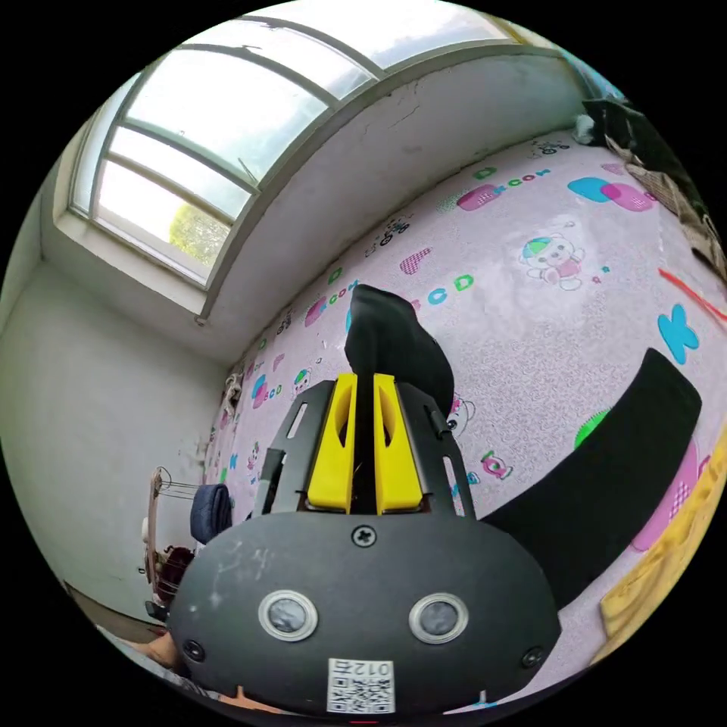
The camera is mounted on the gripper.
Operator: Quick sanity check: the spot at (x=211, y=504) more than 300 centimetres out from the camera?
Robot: no
